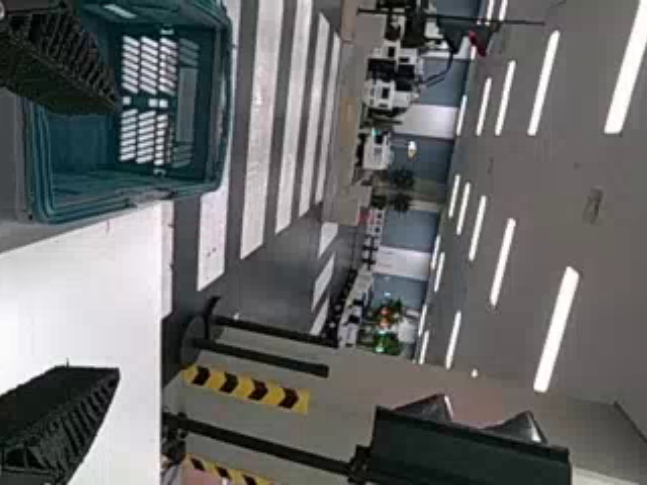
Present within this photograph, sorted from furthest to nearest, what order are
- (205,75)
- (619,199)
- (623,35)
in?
(623,35) > (619,199) > (205,75)

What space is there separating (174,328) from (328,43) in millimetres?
4134

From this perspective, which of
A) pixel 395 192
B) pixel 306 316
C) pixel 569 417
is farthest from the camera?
pixel 395 192

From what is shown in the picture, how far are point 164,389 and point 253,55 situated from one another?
88.35 inches

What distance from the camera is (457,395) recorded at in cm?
286.8

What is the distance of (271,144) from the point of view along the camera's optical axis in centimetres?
372.1

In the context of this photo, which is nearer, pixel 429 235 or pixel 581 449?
pixel 581 449

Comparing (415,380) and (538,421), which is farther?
(415,380)

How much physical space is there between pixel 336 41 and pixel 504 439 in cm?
524.2

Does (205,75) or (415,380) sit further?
(415,380)

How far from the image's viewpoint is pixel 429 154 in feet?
42.758

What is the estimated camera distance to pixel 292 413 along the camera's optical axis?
261.9 cm

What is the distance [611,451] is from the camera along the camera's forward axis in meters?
2.517

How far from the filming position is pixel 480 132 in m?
10.049

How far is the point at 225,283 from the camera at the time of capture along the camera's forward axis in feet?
10.436

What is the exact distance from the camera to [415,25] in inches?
363.60

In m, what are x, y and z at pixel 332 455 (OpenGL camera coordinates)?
(0.047, -1.257, -2.591)

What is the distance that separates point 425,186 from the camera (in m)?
13.223

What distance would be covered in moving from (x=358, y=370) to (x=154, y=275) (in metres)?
2.493

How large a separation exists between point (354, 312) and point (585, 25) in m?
7.176

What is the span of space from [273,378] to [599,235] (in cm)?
279.3

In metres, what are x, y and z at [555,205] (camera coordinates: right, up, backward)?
(2.390, 0.391, -4.779)

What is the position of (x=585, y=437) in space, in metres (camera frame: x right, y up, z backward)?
(1.467, -1.104, -2.607)
